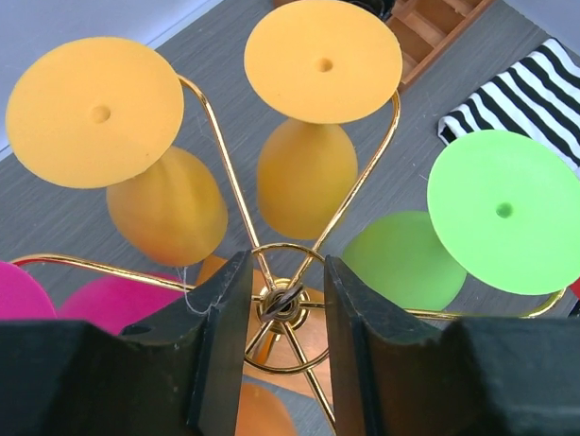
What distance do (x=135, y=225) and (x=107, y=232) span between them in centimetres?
28.9

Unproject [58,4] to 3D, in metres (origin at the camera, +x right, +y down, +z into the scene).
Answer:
(-0.279, -0.257, 0.443)

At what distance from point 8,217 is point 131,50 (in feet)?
1.423

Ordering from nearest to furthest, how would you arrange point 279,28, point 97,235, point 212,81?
point 279,28 → point 97,235 → point 212,81

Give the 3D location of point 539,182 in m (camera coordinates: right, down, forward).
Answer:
(0.110, -0.016, 0.161)

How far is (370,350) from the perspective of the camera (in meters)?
0.064

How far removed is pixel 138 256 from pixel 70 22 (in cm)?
31.1

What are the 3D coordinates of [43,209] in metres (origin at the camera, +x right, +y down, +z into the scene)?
(-0.325, -0.011, 0.485)

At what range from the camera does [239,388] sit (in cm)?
11.9

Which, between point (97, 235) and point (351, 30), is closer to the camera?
point (351, 30)

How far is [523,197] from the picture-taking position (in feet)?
0.520

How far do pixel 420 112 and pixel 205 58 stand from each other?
0.345 meters

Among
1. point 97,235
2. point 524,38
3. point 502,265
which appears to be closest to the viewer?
point 502,265

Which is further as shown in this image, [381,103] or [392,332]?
[381,103]

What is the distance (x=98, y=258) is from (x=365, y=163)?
38.4 cm

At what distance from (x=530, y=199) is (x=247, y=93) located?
18.51 inches

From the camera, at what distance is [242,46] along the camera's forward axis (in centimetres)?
58.3

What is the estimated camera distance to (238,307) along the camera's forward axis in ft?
0.376

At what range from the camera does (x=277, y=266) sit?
1.596 ft

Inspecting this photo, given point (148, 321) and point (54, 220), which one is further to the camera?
point (54, 220)

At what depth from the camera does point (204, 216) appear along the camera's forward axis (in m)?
0.264

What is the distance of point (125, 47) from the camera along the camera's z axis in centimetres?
16.9

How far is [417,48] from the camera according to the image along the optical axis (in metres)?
0.573
